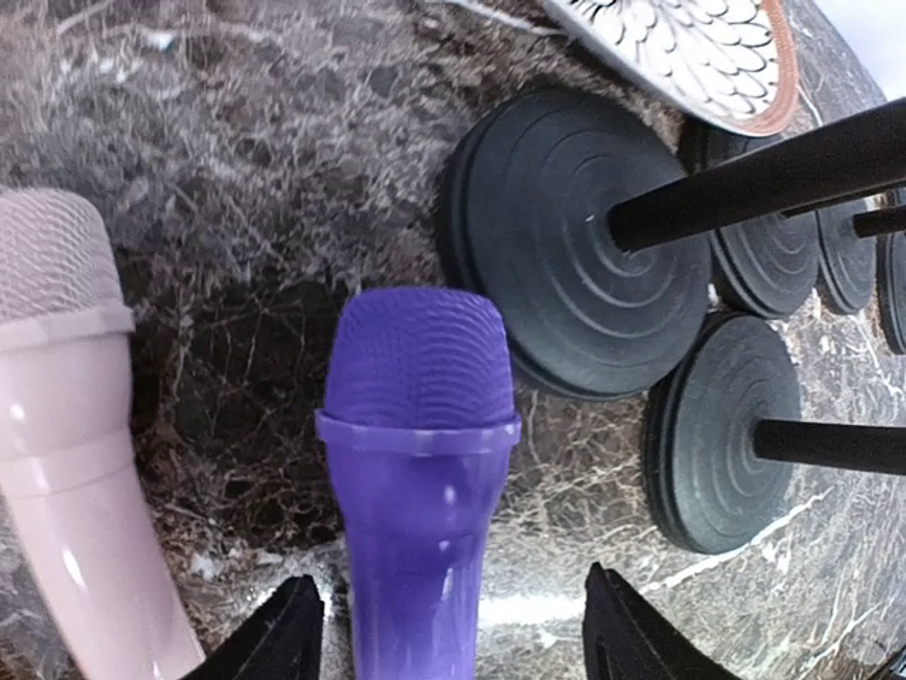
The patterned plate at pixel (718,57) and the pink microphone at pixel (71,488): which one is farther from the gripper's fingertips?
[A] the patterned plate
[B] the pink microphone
A
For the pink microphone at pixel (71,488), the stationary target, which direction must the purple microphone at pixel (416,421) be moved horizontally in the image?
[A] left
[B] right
A
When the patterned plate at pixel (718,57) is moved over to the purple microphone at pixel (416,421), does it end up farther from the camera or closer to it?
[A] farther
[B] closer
B
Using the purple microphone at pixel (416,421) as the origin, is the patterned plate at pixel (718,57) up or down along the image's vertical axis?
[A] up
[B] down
A
